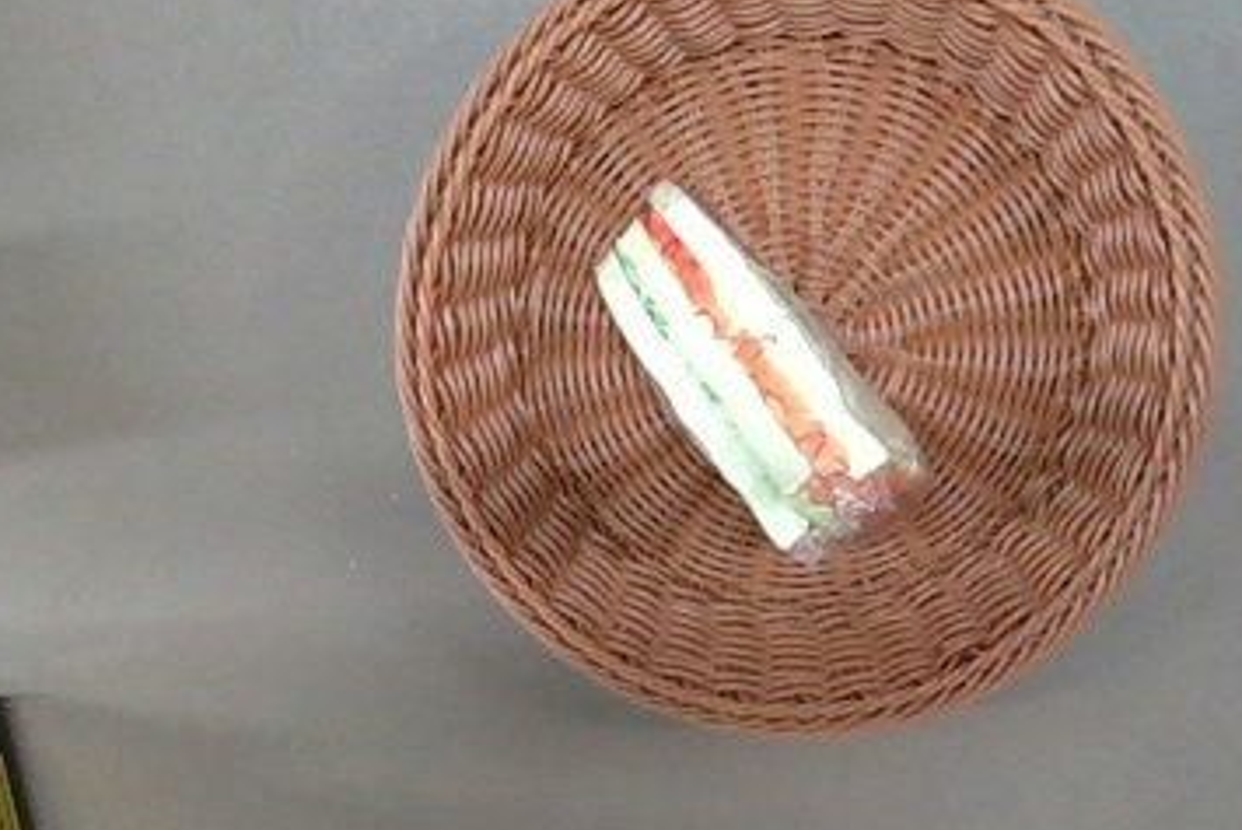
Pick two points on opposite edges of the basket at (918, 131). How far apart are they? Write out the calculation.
Real size ≈ 28.8 cm
Opposite edges: (400, 318), (1215, 318)
Size in pixels = 1215 - 400 = 815 px
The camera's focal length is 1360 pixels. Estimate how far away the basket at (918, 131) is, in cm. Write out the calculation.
Depth = focal length · real size / size in pixels = 1360 · 28.8 / 815 = 48.1 cm
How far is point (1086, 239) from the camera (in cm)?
50.1
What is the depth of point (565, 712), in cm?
59.2
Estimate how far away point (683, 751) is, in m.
0.594
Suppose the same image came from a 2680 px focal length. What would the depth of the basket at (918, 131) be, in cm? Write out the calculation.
Depth = focal length · real size / size in pixels = 2680 · 28.8 / 815 = 94.7 cm
